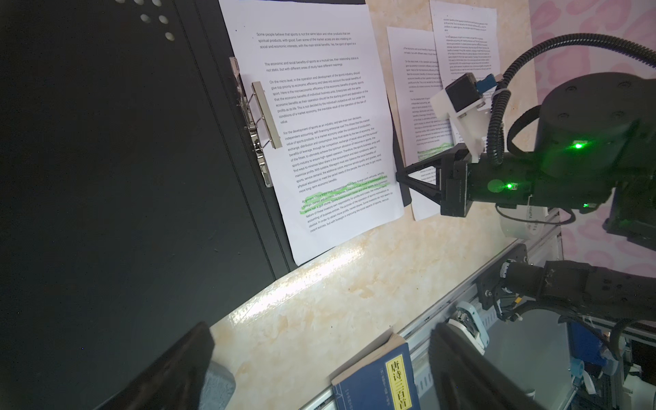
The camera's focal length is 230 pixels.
Compared with the yellow label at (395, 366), the jaws are further to the left in the image.
Gripper direction (vertical, image) to get closer to the yellow label: down.
